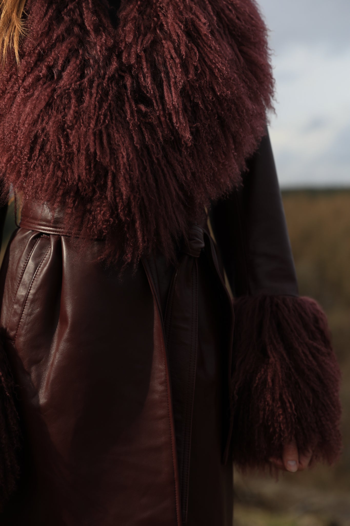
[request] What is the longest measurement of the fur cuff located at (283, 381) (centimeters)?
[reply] ~25.0 cm
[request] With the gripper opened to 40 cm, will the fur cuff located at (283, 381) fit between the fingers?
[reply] Yes
